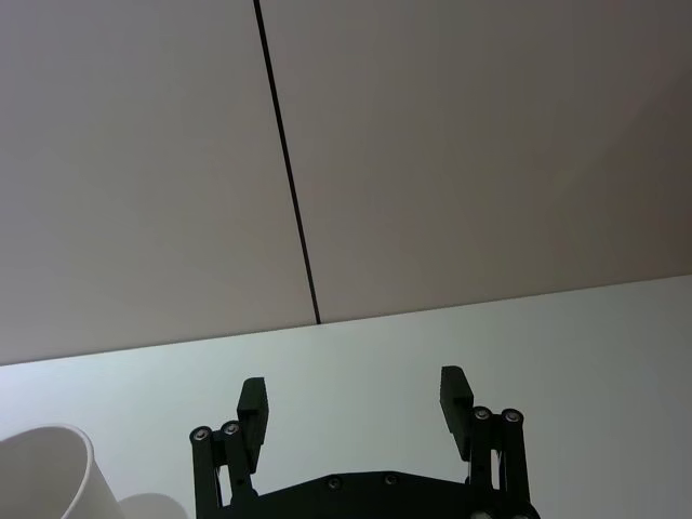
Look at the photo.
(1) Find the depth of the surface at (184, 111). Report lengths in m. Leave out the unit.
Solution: 0.340
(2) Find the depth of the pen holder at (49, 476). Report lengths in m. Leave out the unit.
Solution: 0.262
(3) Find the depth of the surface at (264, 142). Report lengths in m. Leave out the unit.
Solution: 0.358
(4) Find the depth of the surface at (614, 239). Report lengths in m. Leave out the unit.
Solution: 0.439
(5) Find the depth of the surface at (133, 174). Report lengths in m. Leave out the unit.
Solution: 0.367
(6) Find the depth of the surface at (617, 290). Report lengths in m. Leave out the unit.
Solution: 0.471
